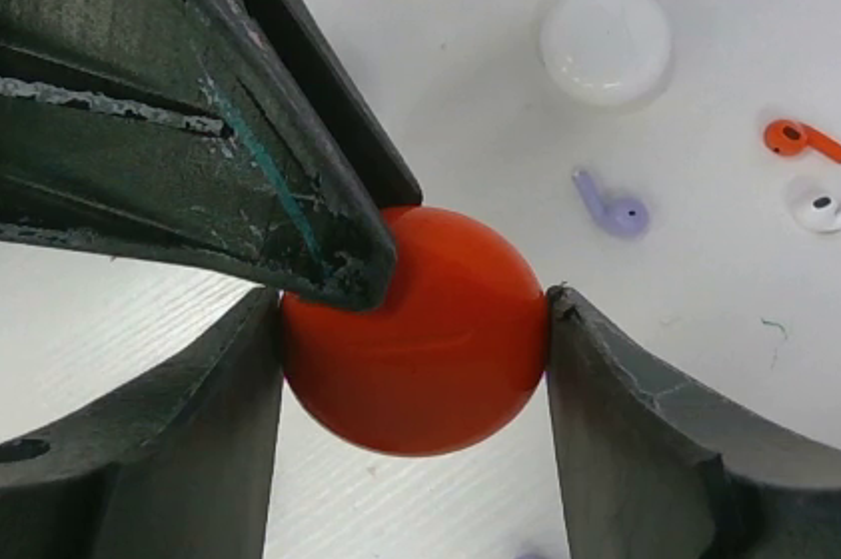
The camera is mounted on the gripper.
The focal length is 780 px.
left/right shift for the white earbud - right: 14 cm
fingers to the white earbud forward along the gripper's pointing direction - 10 cm
